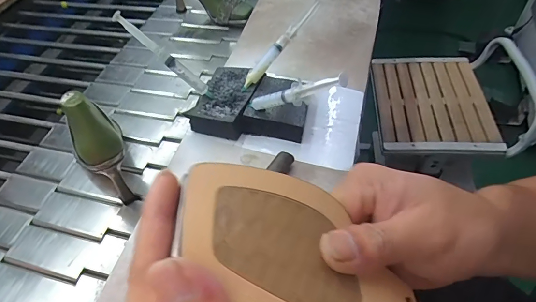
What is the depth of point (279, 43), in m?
0.51
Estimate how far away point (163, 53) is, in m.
0.49
